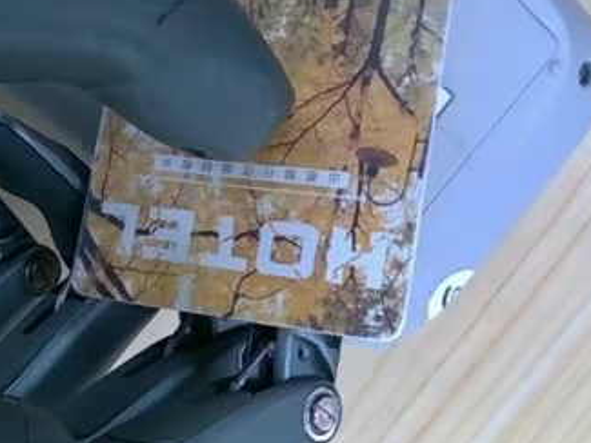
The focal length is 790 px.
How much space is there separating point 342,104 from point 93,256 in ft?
0.164

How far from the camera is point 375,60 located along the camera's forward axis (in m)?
0.127

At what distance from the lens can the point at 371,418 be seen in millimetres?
207

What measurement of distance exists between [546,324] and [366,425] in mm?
55

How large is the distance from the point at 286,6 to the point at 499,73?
0.060m

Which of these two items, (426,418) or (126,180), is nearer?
(126,180)

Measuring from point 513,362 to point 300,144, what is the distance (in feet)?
0.374

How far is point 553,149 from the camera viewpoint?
0.181m

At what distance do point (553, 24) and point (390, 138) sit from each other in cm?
6.8

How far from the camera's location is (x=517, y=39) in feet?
0.555

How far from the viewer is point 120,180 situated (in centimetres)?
13.5

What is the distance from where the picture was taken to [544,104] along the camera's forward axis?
0.174m

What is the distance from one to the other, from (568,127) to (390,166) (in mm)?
75

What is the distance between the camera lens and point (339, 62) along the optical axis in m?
0.128

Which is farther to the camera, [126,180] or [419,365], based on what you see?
[419,365]

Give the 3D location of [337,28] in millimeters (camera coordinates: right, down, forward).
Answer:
(7, -31, 128)

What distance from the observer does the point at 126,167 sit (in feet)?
0.442

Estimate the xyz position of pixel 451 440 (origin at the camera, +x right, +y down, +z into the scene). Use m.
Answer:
(0.043, 0.060, 0.214)

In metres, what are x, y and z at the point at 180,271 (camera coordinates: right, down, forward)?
(-0.019, 0.008, 0.131)

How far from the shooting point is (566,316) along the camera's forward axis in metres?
0.211
